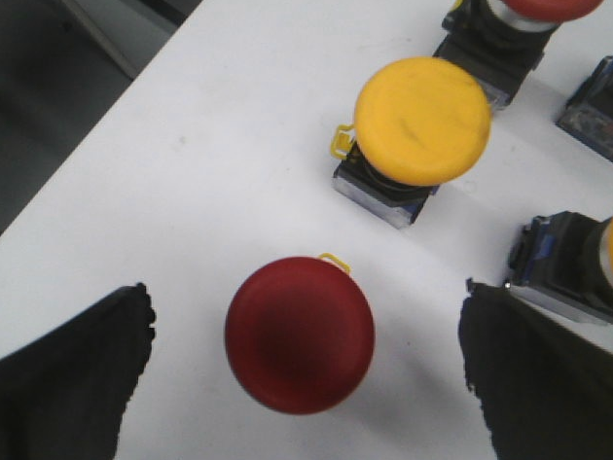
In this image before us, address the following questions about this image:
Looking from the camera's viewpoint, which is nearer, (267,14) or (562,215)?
(562,215)

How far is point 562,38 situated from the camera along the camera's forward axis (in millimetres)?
215

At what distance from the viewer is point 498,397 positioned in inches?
3.73

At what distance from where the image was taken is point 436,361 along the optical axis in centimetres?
19.1

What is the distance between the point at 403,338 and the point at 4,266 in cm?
16.5

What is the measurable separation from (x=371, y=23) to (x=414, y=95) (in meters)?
0.103

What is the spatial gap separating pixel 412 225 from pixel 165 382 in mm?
118

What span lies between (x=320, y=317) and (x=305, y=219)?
85 millimetres

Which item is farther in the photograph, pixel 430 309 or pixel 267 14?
pixel 267 14

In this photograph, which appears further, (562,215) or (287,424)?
(287,424)

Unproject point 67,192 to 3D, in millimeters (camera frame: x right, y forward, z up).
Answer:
(-102, 205, 16)

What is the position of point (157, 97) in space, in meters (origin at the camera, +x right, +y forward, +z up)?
(-0.067, 0.211, 0.059)

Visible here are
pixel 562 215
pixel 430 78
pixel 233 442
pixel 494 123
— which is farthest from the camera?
pixel 494 123

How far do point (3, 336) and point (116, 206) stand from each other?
67 millimetres

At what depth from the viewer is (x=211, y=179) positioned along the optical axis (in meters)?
0.205

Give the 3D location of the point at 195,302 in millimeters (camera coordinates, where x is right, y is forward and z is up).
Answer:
(-45, 196, -30)

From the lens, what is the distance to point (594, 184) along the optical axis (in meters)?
0.203

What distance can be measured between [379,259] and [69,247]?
0.129 meters

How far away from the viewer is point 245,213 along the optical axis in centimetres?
20.2

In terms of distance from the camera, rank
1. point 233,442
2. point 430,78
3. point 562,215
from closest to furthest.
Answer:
point 430,78 < point 562,215 < point 233,442

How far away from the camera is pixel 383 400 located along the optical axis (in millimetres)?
189

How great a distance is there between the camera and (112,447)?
0.092 metres

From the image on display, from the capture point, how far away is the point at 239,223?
0.202 meters
